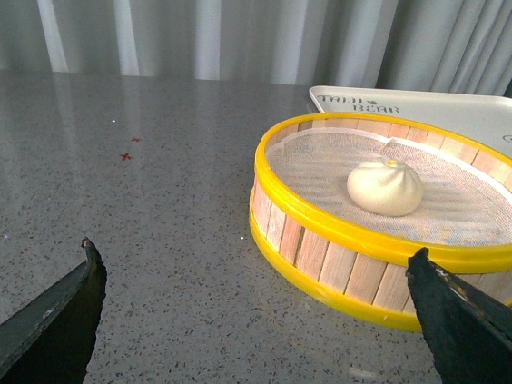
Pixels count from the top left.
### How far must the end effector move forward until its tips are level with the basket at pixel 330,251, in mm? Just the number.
102

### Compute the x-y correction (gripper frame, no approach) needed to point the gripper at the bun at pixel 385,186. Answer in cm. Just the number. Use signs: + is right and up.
(+12.0, -6.9)

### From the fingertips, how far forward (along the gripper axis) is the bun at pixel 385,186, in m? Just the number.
0.170

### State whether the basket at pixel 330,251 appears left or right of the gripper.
right

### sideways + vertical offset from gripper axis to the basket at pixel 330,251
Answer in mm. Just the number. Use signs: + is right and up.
(+61, -78)

